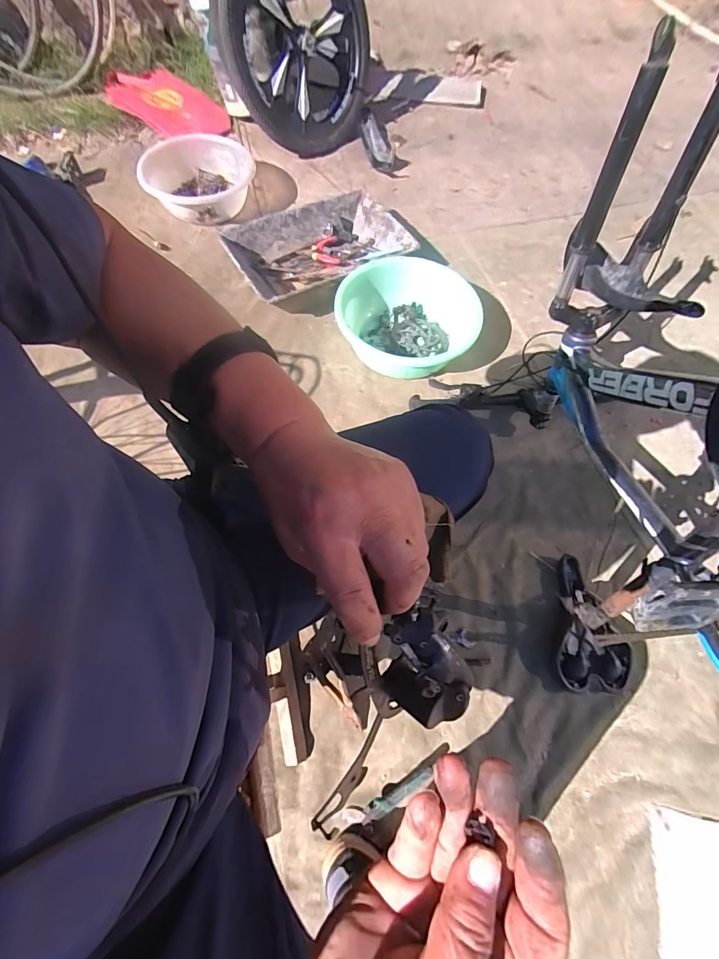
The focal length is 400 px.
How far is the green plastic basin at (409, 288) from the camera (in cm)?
103.0
